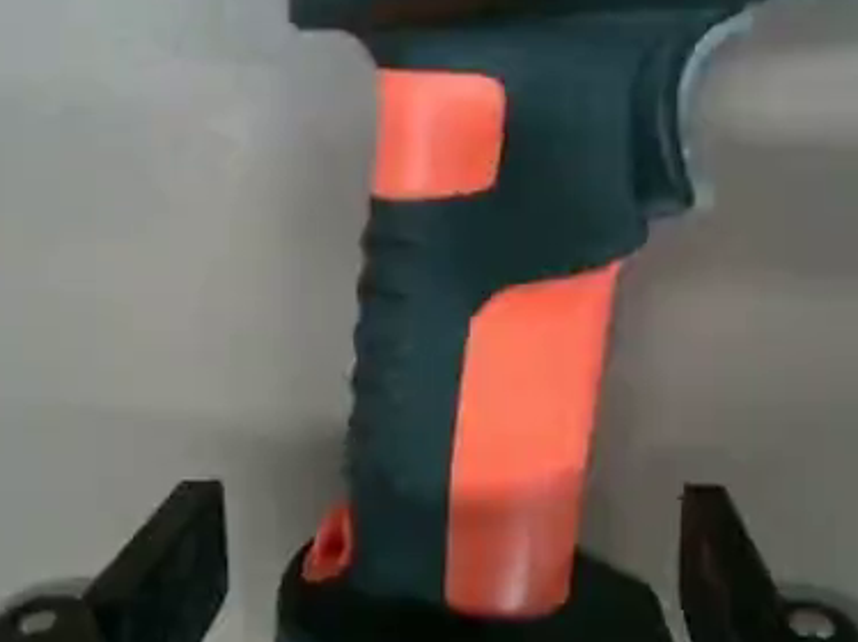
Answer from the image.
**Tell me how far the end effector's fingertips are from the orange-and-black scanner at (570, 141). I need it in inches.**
2.7

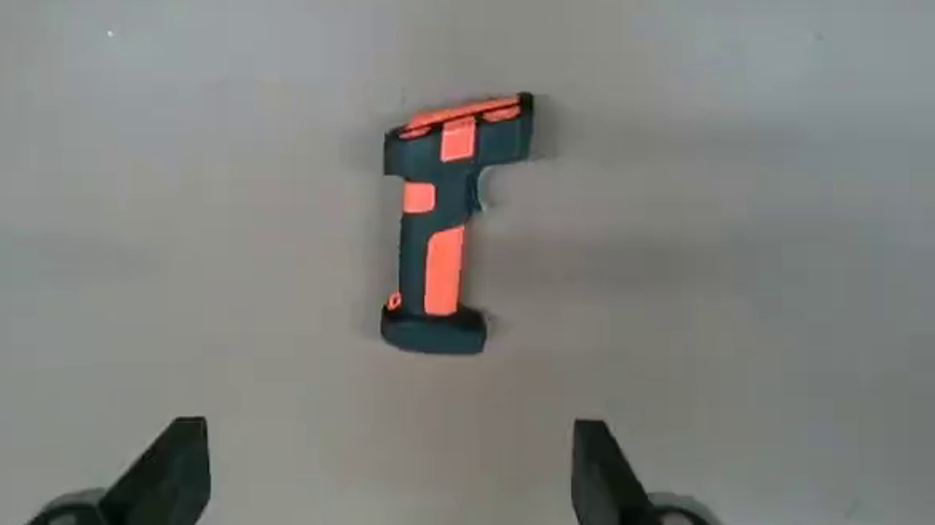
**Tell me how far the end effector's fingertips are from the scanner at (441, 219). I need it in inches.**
11.0

